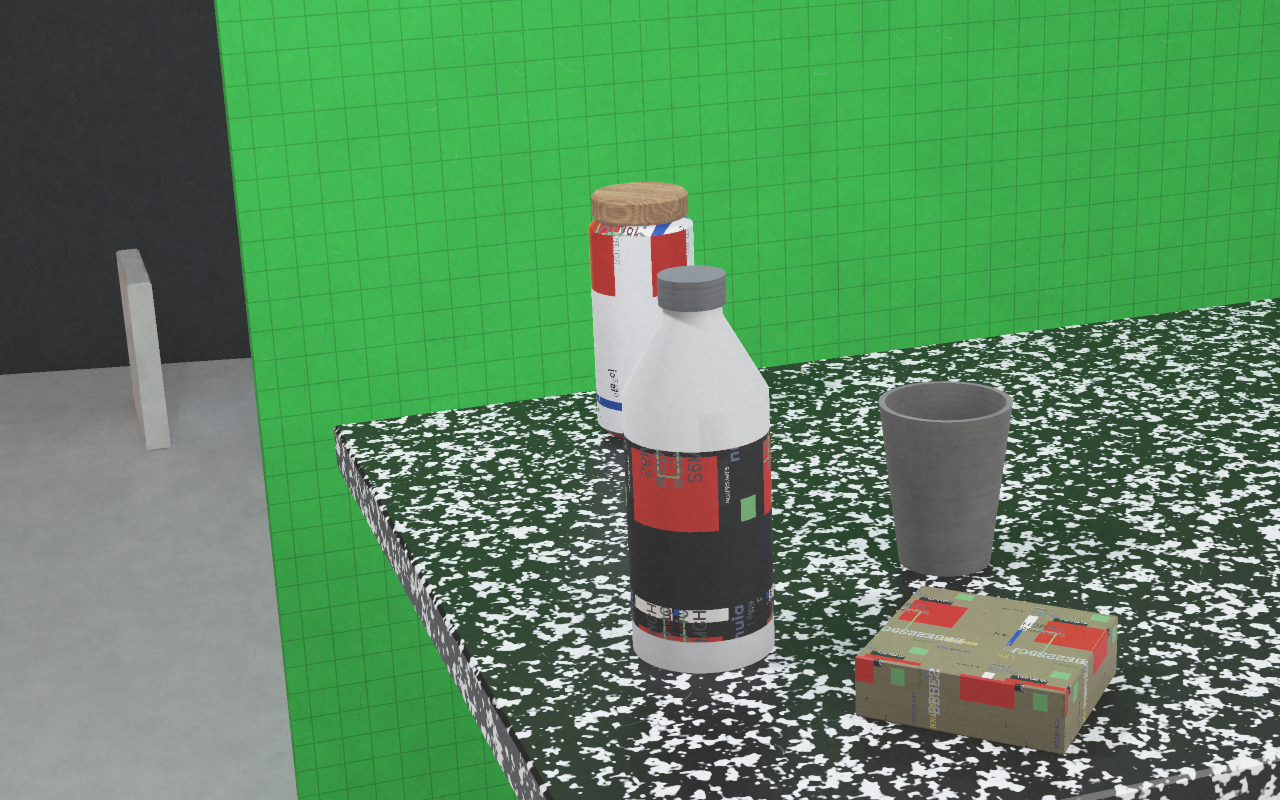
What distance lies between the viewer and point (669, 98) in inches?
63.48

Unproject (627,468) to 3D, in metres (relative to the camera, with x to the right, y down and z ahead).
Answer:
(-0.006, 0.030, 0.885)

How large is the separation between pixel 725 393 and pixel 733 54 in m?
0.81

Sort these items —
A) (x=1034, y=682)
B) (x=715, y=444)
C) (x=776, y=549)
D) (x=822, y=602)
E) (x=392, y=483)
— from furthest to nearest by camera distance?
(x=392, y=483)
(x=776, y=549)
(x=822, y=602)
(x=715, y=444)
(x=1034, y=682)

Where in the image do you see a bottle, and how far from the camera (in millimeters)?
(698,486), 863 millimeters

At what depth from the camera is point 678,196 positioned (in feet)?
3.80

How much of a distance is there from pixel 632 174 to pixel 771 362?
0.21 meters

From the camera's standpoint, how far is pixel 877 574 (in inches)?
38.92

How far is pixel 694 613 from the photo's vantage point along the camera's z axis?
2.892 ft

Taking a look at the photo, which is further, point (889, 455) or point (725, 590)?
point (889, 455)

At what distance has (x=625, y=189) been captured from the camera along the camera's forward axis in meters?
1.18

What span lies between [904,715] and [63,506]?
2.42 m

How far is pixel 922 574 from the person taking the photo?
0.99 m

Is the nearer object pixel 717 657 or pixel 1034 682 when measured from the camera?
pixel 1034 682

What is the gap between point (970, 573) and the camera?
984 mm

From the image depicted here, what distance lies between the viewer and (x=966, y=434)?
0.95 meters

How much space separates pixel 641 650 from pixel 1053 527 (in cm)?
25.6

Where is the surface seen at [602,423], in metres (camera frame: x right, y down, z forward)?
(-0.023, 0.014, 1.204)
